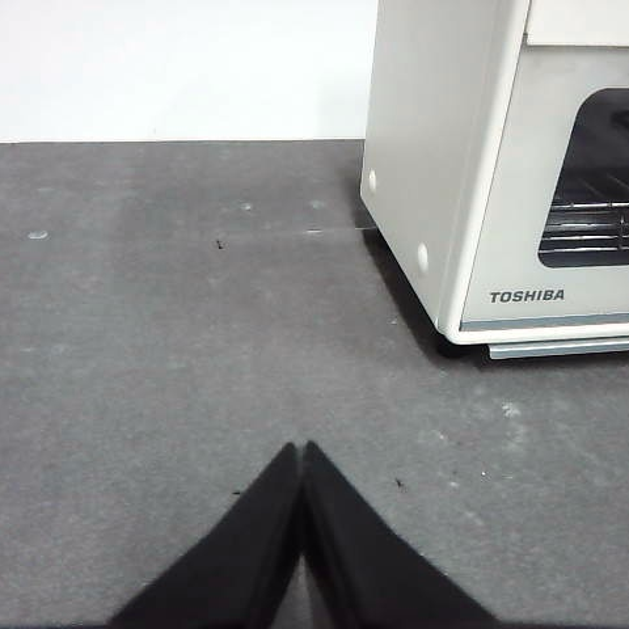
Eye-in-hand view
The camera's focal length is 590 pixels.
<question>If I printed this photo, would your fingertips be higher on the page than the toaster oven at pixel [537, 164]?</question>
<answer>No.</answer>
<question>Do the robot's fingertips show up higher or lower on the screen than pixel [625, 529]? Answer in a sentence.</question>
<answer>In the image, the robot's fingertips appear higher than pixel [625, 529].</answer>
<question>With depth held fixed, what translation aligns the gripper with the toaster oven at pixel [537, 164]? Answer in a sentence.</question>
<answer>You point straight at the toaster oven at pixel [537, 164] after moving 4.2 in right and 1.6 in up.</answer>
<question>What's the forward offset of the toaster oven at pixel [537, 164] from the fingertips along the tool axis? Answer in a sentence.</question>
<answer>The toaster oven at pixel [537, 164] lies ahead of the gripper tips, along the gripper axis, by 6.7 in.</answer>
